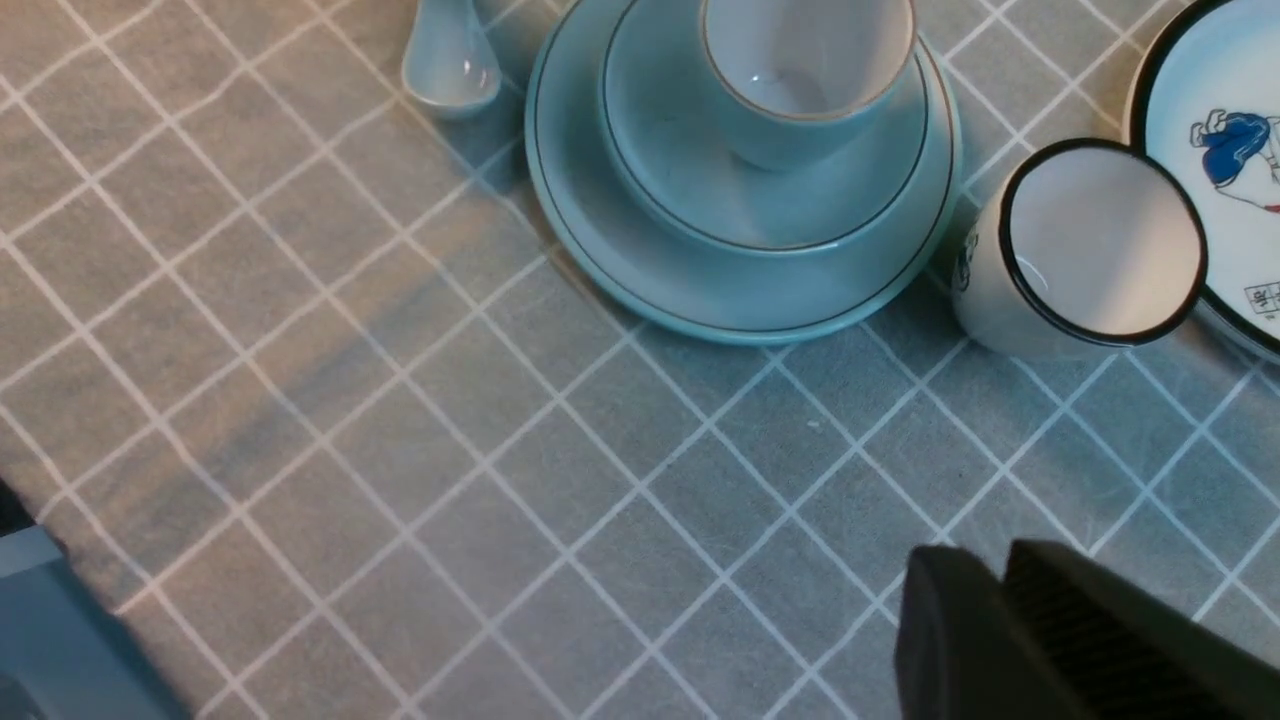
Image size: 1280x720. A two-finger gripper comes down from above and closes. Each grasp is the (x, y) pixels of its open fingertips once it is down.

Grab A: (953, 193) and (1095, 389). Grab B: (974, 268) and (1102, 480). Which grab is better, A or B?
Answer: A

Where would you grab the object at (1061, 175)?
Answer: [[976, 184], [1103, 374]]

